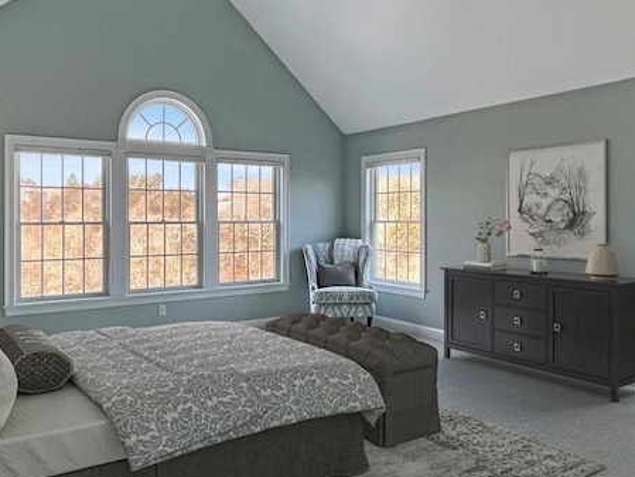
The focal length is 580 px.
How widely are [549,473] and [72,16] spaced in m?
5.42

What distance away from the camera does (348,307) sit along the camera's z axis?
6.57m

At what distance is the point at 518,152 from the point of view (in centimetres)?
560

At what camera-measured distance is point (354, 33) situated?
598cm

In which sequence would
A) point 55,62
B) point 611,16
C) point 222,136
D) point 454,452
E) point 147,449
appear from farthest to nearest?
1. point 222,136
2. point 55,62
3. point 611,16
4. point 454,452
5. point 147,449

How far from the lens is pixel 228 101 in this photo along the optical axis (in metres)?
6.47

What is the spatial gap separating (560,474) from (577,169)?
9.50ft

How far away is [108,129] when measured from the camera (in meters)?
5.69

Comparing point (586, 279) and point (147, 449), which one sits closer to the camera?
point (147, 449)

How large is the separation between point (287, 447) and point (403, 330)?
4.20m

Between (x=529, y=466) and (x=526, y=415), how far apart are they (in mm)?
926

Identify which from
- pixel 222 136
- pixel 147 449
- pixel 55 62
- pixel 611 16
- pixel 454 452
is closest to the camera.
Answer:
pixel 147 449

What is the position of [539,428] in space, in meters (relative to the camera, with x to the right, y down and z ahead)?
(1.42, 1.21, 3.86)

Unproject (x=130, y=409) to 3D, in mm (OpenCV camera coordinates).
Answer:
(-767, 699, 2381)

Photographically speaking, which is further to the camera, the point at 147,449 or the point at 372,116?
the point at 372,116

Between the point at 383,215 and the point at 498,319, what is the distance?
2410 mm

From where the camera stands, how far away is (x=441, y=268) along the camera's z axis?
5782mm

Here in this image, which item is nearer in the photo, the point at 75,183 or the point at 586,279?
the point at 586,279

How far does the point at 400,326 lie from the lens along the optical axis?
698 centimetres

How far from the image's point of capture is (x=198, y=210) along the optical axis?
253 inches

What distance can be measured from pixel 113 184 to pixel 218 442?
12.6 ft

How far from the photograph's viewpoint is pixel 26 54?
5.20 metres

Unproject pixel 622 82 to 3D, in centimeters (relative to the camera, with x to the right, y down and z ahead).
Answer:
(251, -129, 481)
